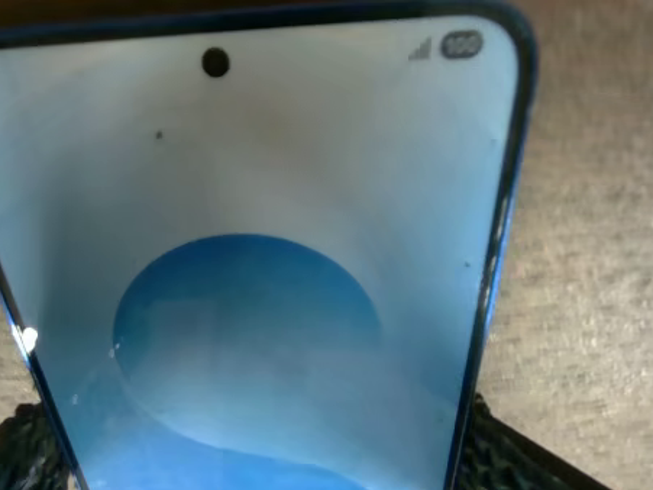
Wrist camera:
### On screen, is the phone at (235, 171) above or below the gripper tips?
above

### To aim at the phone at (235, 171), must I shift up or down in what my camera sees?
up

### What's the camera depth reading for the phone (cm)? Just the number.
6.0

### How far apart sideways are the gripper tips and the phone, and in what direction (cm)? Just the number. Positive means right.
-0.3

